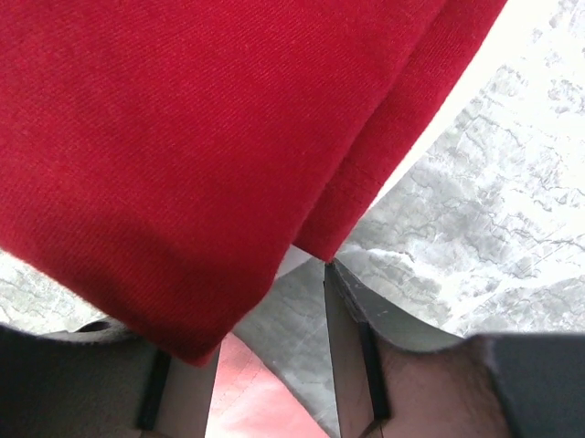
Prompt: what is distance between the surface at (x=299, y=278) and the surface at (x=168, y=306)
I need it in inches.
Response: 3.8

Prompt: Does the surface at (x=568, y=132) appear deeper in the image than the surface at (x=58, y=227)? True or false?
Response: true

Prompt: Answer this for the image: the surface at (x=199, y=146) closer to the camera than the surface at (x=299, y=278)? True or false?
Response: true

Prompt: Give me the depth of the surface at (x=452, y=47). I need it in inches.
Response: 3.3

